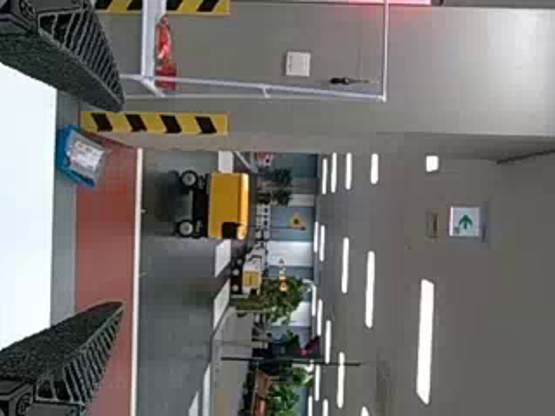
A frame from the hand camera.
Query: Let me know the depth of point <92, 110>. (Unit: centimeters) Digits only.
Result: 199.4
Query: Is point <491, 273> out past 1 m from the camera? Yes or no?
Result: yes
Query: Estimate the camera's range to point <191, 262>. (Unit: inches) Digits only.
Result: 189.7
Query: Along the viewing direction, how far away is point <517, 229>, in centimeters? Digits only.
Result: 257.3
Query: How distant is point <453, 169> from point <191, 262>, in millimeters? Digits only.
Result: 3222
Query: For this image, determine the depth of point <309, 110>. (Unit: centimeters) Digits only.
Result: 199.2
